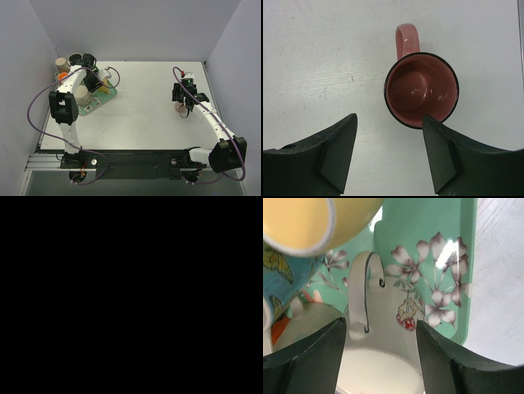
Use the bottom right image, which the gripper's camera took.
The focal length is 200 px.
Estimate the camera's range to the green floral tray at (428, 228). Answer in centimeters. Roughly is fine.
Its depth is about 21 cm.
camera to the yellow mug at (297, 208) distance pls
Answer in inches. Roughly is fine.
Somewhere near 4 in.
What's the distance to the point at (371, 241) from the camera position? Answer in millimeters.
220 mm, roughly.
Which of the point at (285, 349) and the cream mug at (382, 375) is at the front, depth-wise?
The closer one is the point at (285, 349).
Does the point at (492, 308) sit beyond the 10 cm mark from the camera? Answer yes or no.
yes
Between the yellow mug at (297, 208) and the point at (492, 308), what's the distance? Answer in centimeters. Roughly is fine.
About 25 cm, straight-line.
